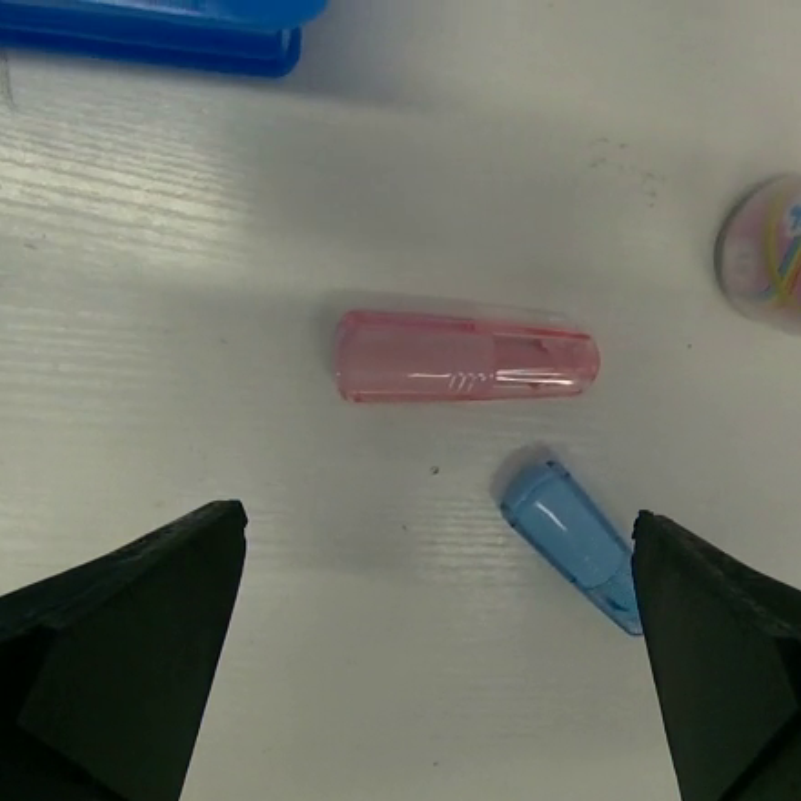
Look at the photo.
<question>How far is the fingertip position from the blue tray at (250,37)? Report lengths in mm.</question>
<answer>123</answer>
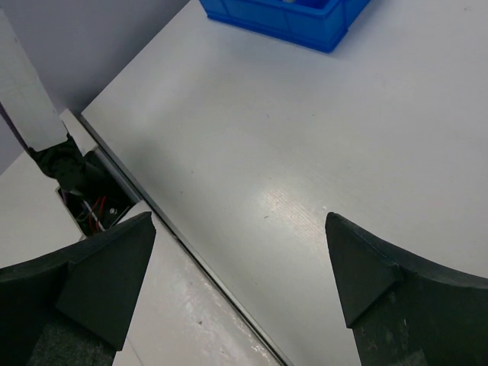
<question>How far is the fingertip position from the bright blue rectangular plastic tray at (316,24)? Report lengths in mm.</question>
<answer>435</answer>
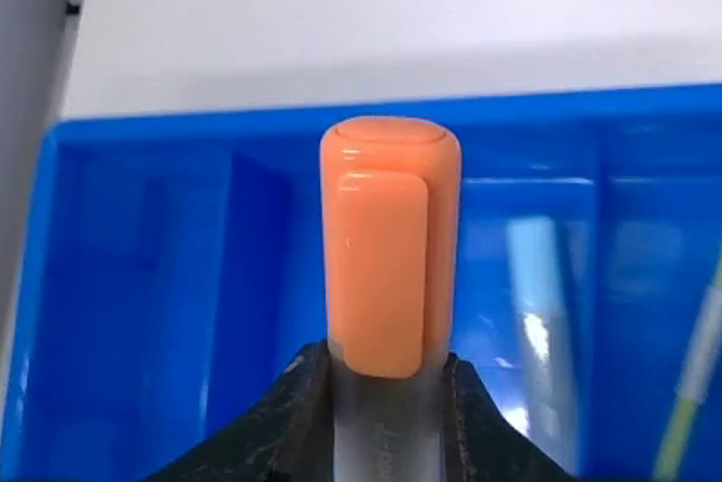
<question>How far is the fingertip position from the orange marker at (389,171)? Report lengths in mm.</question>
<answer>53</answer>
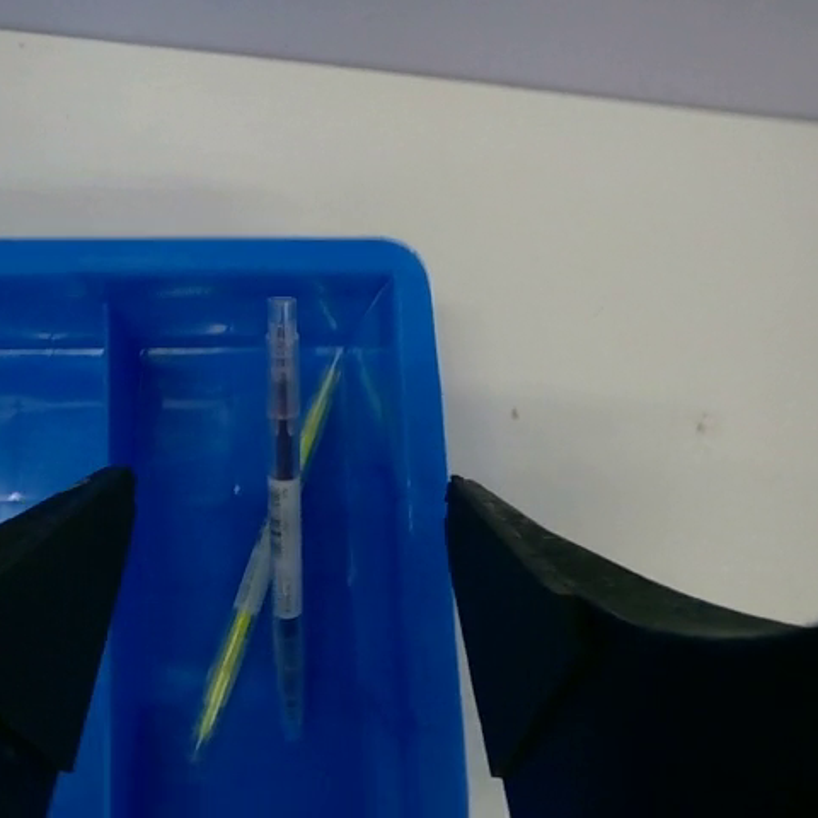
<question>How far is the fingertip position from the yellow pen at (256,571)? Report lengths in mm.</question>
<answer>102</answer>
